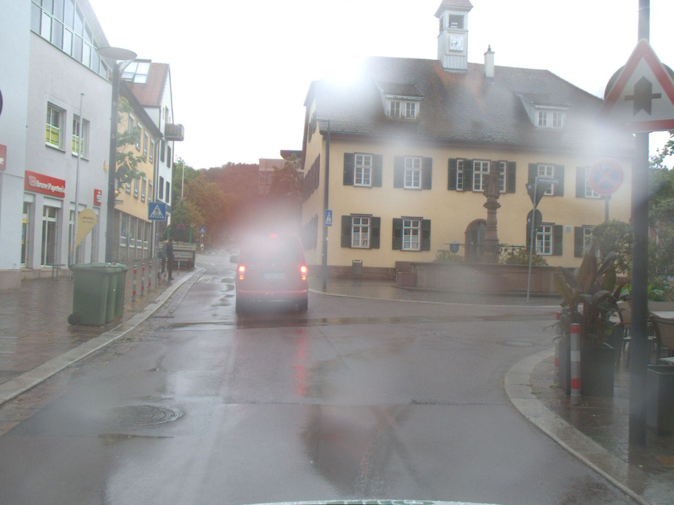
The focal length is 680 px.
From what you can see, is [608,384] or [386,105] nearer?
[608,384]

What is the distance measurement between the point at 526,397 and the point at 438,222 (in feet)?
94.4

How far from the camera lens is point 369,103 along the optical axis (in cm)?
3716

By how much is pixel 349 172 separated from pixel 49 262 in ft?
48.7

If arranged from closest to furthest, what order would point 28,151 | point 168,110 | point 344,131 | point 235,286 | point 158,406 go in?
point 158,406 → point 235,286 → point 28,151 → point 344,131 → point 168,110

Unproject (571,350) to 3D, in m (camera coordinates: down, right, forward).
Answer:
(0.92, 2.31, 6.66)

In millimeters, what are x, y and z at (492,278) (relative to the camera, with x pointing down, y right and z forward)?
(853, 5353, 23378)

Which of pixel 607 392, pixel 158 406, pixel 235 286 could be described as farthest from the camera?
pixel 235 286

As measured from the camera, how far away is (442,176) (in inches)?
1398

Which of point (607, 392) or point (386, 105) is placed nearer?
point (607, 392)

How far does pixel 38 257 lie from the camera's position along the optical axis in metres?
25.6

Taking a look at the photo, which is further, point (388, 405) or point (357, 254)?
point (357, 254)

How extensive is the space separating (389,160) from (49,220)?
54.7 ft

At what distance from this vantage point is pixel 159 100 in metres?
57.8

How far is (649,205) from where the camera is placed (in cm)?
4369

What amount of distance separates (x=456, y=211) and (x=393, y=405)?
29515 mm

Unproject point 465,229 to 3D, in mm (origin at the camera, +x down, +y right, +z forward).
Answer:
(-1155, 6752, 35611)

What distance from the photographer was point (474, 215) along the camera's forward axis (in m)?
35.7

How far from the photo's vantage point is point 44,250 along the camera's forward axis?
2647 cm

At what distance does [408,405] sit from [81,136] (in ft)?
72.7

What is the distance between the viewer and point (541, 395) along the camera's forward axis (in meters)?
7.10

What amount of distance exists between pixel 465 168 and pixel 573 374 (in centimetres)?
2997

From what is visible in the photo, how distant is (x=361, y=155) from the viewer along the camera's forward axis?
115ft
